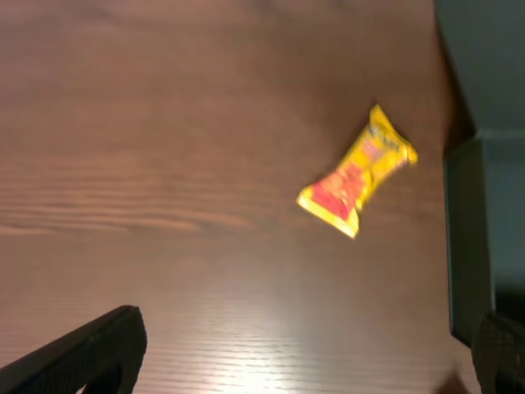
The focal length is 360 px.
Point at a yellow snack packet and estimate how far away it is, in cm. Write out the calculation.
Pixel: (336, 197)
Endpoints: (323, 219), (395, 130)
Apparent span = sqrt((395 - 323)**2 + (219 - 130)**2) = 114 px
Real span ~ 11.1 cm
Distance from the camera = focal length * real span / apparent span = 360 * 11.1 / 114 = 35.1 cm
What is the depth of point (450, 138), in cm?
37.4
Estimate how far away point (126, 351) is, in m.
0.09
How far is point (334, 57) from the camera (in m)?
0.39
